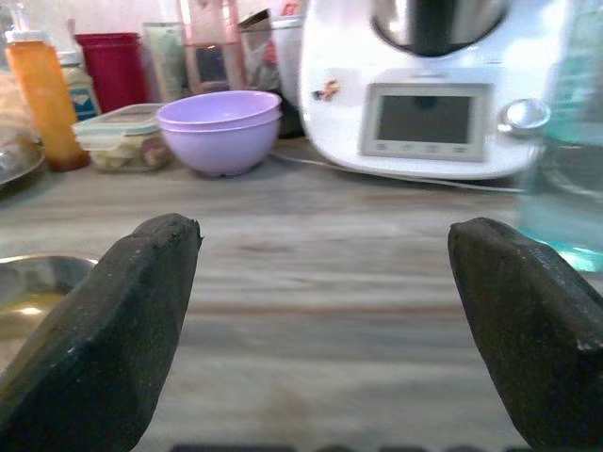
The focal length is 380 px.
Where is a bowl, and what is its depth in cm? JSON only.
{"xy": [220, 110], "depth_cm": 50.1}
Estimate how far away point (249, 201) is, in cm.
38.8
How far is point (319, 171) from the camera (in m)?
0.452
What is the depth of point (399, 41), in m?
0.421
